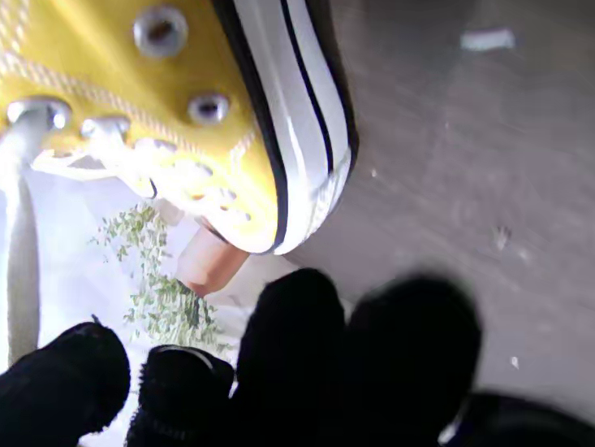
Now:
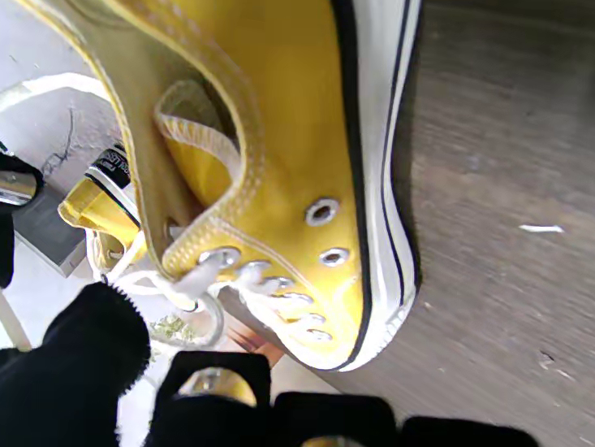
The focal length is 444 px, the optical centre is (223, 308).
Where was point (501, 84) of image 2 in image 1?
out of view
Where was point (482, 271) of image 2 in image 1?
[426, 123]
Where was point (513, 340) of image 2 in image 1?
[467, 215]
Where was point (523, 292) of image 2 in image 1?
[474, 149]
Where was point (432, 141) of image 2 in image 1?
out of view
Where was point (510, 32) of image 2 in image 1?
out of view
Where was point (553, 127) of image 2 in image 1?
out of view
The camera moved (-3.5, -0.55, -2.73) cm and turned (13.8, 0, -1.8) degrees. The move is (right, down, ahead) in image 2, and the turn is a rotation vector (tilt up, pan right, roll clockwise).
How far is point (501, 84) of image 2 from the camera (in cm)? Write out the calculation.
Match in image 1: out of view, so can't triangulate
Depth ≈ 9.5 cm
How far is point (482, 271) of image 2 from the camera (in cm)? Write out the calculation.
Match in image 1: (426, 123)
Lens distortion: small
Corrected for the turn = (426, 123) rotated by (-13.8, 0, 1.8) degrees = (417, 245)
Shift in x = 417 − 482 = -65 px
Pixels from centre = 417 − 223 = 194 px
Depth = (focal length × move right − pixels from centre × move ahead) ÷ shift = (444 × (-3.5) − 194 × (-2.73)) ÷ (-65) = (-1554 − (-529.62)) ÷ (-65) = -1024.38 ÷ (-65) = 15.8 cm
